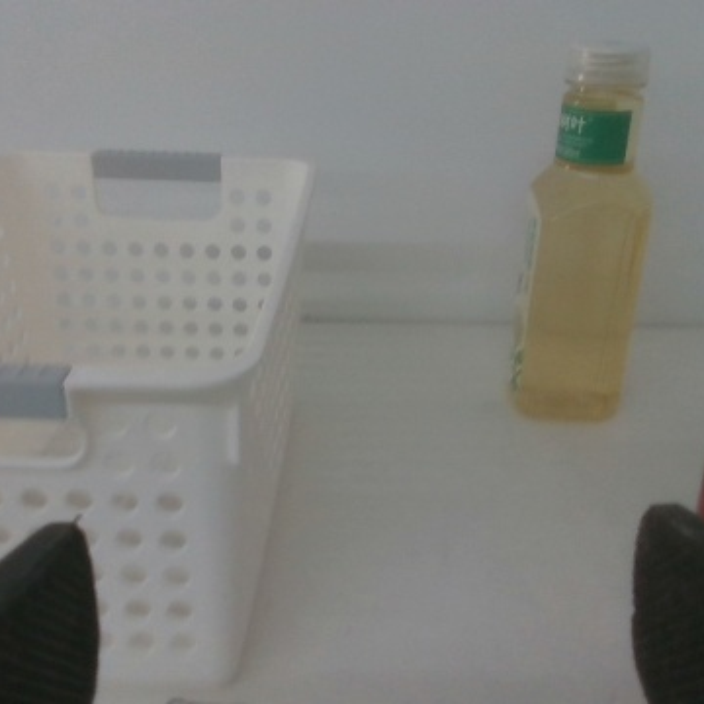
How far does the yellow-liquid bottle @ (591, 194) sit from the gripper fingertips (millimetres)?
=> approx 369 mm
